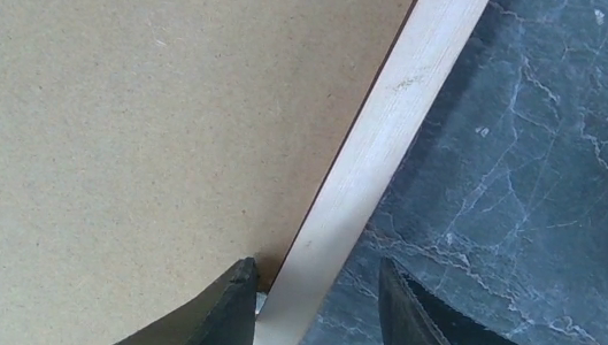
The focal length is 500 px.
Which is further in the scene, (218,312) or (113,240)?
(113,240)

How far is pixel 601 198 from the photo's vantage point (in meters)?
0.14

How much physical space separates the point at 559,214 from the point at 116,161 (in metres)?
0.13

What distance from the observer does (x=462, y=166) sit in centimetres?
14.6

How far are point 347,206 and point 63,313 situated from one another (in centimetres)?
10.6

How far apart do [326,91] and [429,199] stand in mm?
45

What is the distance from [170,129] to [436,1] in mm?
82

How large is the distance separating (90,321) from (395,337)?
11.0 cm

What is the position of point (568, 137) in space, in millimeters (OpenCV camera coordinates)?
(76, -10, 140)

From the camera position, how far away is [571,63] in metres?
0.14

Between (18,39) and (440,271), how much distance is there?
0.15m

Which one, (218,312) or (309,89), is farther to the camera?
(309,89)

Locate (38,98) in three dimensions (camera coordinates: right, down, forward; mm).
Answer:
(-80, -22, 155)

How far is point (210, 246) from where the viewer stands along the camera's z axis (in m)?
0.15

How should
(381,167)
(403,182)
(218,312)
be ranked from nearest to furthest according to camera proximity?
(218,312) → (381,167) → (403,182)

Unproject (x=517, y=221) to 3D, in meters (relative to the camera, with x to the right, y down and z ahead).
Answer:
(0.064, 0.015, 0.146)

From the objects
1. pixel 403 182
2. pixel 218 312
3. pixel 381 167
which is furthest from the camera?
pixel 403 182

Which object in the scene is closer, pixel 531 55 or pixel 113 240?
pixel 531 55

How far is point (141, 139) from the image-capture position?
0.15 metres

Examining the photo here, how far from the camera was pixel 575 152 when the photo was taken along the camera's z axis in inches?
5.53

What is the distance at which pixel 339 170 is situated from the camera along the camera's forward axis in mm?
132

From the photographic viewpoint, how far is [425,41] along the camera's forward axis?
0.406ft

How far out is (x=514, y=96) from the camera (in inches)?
5.53
